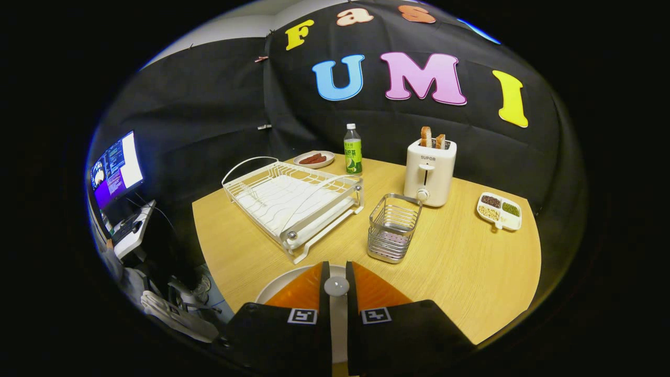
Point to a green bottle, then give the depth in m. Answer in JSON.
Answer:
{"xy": [353, 150], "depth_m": 0.544}

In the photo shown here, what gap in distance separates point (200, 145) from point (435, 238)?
1.168 m

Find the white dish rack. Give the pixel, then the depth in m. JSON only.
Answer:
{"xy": [293, 201], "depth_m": 0.460}

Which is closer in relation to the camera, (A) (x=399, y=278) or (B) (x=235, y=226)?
(A) (x=399, y=278)

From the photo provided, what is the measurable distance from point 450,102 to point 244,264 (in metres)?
0.862

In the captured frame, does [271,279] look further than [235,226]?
No

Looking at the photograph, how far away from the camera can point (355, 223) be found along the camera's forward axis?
14.61 inches

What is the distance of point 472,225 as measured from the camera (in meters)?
0.307

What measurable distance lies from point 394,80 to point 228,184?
30.99 inches

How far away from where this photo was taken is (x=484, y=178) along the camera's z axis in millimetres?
525

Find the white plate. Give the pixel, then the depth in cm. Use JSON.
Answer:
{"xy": [272, 286], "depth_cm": 20.4}

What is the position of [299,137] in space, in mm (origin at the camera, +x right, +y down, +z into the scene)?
(-252, -420, 1006)

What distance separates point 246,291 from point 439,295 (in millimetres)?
309

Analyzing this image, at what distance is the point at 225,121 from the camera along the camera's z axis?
0.780 meters

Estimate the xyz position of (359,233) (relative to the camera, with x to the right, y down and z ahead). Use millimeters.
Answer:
(41, 88, 341)

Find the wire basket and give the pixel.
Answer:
(393,228)

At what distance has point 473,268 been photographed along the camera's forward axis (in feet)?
0.663

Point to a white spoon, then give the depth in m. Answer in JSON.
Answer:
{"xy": [335, 286], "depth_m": 0.097}

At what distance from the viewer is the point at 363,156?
0.831 metres

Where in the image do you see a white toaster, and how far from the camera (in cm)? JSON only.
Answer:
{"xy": [430, 170], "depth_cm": 33.3}

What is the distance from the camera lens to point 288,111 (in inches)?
37.17

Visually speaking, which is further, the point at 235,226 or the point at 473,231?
the point at 235,226

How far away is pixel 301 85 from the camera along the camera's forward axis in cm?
78.4
